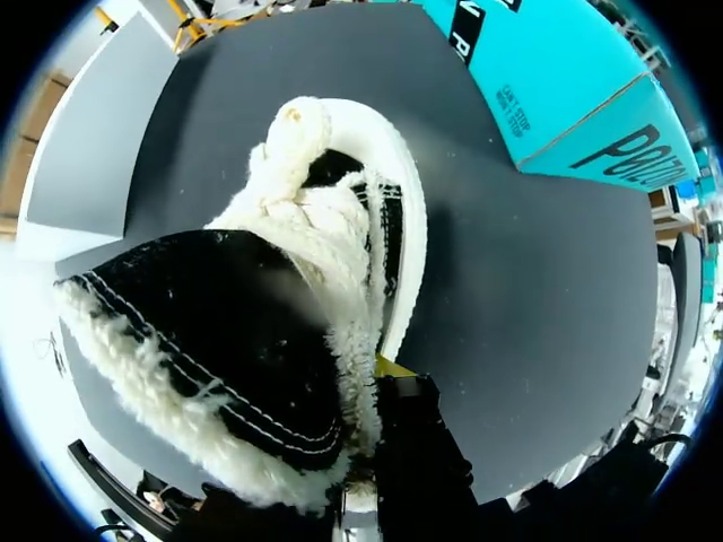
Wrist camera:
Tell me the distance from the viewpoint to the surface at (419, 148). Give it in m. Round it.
0.16 m.
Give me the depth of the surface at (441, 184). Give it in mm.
Roughly 162 mm.
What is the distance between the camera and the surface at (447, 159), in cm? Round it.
I'd say 16 cm.
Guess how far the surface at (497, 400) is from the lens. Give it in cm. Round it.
Estimated at 15 cm.
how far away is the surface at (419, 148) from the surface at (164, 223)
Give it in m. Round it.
Around 0.23 m.
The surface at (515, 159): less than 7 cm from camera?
No
